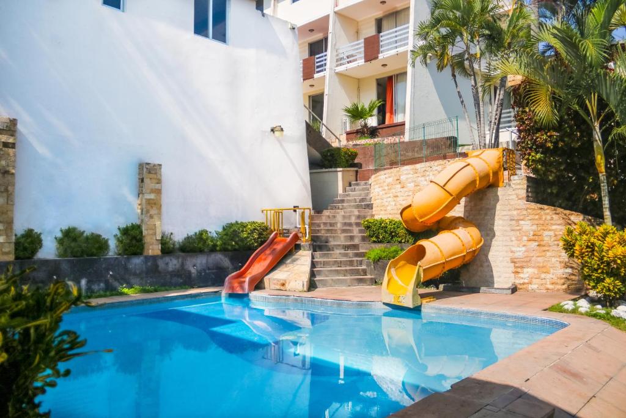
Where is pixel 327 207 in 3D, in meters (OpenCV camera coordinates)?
(0.50, -0.04, 16.66)

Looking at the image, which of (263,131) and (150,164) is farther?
(263,131)

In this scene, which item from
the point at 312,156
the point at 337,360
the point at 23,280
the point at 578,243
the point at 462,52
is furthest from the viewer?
the point at 312,156

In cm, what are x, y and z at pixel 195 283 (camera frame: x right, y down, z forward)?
(-297, 189, 1252)

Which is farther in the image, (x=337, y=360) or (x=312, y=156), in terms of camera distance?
(x=312, y=156)

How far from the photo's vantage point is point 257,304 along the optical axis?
36.0 ft

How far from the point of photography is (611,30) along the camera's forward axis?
28.9 feet

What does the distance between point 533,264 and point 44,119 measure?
11.0 meters

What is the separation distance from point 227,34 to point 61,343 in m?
13.6

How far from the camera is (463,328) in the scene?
827 centimetres

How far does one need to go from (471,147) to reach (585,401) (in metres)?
13.1

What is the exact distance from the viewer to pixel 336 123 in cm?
2244

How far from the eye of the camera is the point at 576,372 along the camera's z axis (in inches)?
199

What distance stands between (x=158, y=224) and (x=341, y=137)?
11717 mm

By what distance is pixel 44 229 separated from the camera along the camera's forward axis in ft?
35.4

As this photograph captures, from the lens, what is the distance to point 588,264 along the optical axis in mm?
8008

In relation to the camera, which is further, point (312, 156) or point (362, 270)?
point (312, 156)

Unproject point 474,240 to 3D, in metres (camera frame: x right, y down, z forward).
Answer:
(3.45, 0.68, 10.54)

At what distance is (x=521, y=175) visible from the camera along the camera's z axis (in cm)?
1108

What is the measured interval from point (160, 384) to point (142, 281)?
639 cm

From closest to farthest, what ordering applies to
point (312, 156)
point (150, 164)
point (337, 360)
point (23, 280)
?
point (337, 360)
point (23, 280)
point (150, 164)
point (312, 156)

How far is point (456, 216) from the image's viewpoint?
36.7ft

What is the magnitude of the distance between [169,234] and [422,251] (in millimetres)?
6496
